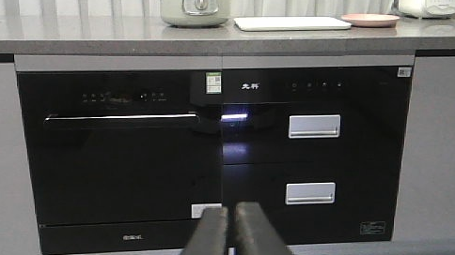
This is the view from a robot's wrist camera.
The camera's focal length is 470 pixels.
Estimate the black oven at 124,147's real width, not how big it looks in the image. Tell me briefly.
Just about 59cm.
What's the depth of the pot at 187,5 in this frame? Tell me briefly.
I'd say 152cm.
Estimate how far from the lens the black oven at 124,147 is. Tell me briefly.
Roughly 144cm.
